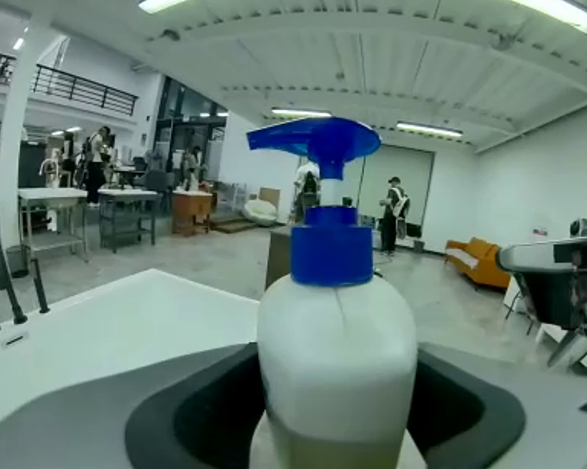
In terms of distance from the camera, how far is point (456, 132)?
3.291 metres

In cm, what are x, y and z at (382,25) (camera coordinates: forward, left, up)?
(159.5, -76.8, 197.1)

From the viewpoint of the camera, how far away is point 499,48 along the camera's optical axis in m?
1.143

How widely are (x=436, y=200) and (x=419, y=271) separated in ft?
7.963

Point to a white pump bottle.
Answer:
(337,401)

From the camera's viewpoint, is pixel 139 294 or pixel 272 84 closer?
pixel 139 294

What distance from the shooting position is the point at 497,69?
171.3cm

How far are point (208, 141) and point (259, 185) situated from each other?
1920 mm

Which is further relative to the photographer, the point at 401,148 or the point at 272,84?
the point at 401,148

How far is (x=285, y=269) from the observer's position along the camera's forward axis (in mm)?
1655

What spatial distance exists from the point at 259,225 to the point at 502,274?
206.13 inches

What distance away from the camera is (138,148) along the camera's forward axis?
6.544 m

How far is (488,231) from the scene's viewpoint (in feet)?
12.661

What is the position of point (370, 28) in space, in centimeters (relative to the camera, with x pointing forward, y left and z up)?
(164.2, -66.0, 194.8)

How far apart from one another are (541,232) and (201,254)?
461.8 centimetres

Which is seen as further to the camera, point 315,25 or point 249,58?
point 249,58

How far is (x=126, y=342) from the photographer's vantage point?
0.647 m

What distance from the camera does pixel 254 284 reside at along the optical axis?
8.448ft
